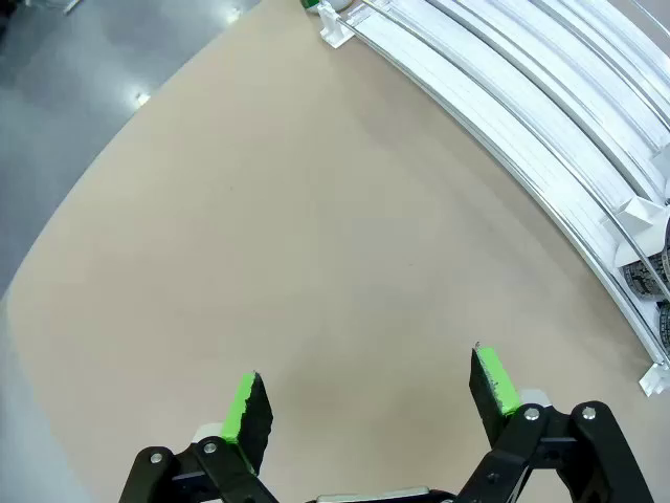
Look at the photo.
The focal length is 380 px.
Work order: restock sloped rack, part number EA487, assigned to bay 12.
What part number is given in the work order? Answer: EA487
Find the depth of the spot at pixel <434, 66>. Use cm. Answer: 24.7 cm
The spot at pixel <68, 390> or the spot at pixel <528, 286>: which one is farther away from the camera? Answer: the spot at pixel <68, 390>
If I drew a straight line from the rack at <503, 115> to the spot at pixel <68, 390>, how long would it be? Use cm. Answer: 45.3 cm
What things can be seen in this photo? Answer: A tan tabletop, a silver metal rack with rails, white holders, patterned black items, a grey floor and a black gripper with green on its fingers.
Estimate the camera's range to the spot at pixel <434, 65>. Use cm. Answer: 24.7 cm
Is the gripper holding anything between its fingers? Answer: No, the space between its fingers is empty.
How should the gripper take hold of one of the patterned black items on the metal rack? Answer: Close the fingers gently around its sides and lift it clear of the metal rails before moving away.
